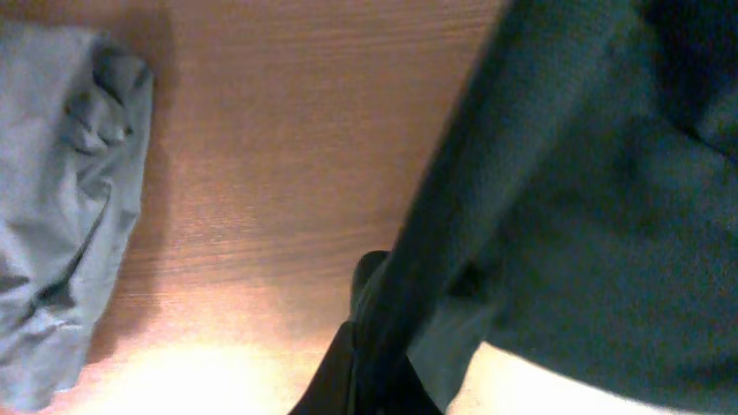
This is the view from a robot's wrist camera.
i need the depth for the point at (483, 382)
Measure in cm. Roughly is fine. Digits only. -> 28
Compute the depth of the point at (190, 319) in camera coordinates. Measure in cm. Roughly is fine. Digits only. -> 29
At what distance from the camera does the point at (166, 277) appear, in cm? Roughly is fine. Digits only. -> 30
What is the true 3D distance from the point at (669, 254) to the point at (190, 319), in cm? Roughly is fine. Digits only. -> 36
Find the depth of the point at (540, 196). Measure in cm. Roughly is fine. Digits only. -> 27
